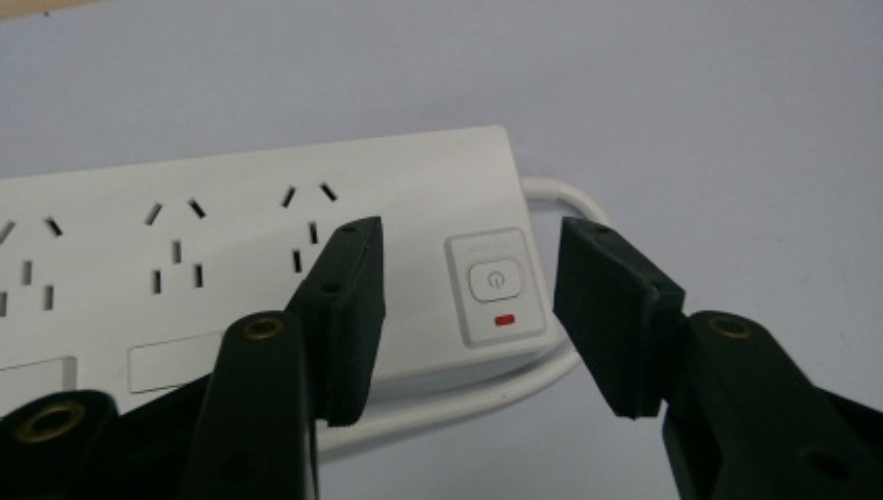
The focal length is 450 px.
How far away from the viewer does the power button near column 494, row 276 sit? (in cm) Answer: The camera is 15.4 centimeters from the power button near column 494, row 276.
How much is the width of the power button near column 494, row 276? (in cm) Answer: Best guess: 1.7 centimeters.
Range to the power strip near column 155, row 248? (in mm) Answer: 146 millimeters.
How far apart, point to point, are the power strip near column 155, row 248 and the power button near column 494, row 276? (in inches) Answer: Best guess: 4.4 inches.
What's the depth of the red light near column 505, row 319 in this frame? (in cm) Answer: Around 15.0 centimeters.
